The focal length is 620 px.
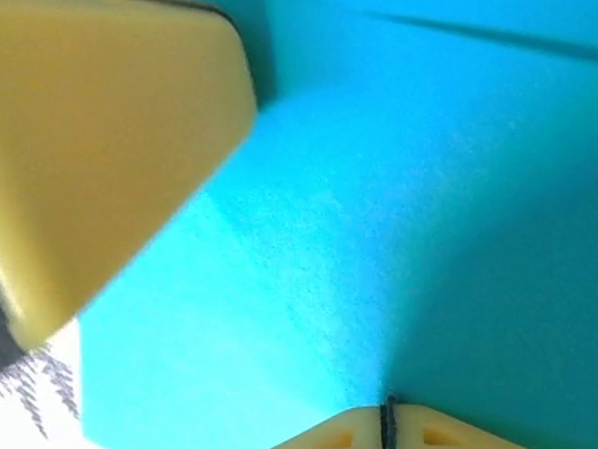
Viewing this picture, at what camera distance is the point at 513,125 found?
6.6 cm

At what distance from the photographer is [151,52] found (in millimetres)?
67

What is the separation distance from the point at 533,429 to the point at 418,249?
0.092 ft

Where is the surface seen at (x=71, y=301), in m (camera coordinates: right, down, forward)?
(-0.022, 0.007, 0.064)

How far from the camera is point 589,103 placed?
0.198 feet

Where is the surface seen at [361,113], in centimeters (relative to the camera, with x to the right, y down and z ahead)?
(0.8, -1.4, 7.6)

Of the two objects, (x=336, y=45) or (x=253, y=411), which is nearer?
(x=336, y=45)

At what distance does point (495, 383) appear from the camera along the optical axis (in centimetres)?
7.9

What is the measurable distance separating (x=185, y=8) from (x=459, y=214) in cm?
4.0

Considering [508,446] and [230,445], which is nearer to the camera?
[508,446]

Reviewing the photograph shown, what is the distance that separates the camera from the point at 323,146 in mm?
82

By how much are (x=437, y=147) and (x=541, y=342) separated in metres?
0.03

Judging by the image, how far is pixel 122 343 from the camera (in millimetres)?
127

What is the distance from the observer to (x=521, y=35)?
6.2cm

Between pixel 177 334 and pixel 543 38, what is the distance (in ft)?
0.27

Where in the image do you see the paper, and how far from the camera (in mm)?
[503,141], 67 mm

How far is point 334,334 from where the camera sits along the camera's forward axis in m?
0.09
